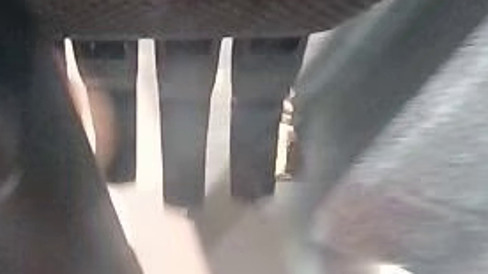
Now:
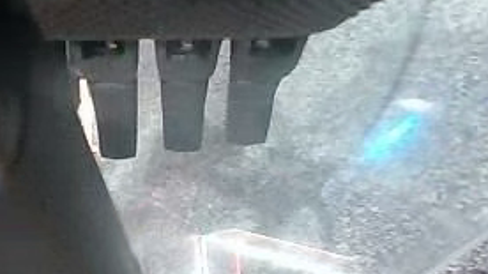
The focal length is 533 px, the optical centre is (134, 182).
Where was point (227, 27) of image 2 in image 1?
on the gripper
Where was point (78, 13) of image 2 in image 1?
on the gripper
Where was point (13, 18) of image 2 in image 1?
on the gripper
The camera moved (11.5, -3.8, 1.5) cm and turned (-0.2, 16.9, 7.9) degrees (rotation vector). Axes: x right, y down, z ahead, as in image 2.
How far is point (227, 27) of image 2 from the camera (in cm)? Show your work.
In image 1: it moves with the camera, so can't triangulate
Depth by eye ≈ 7.6 cm
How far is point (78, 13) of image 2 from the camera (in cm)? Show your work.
In image 1: it moves with the camera, so can't triangulate
Depth by eye ≈ 7.0 cm
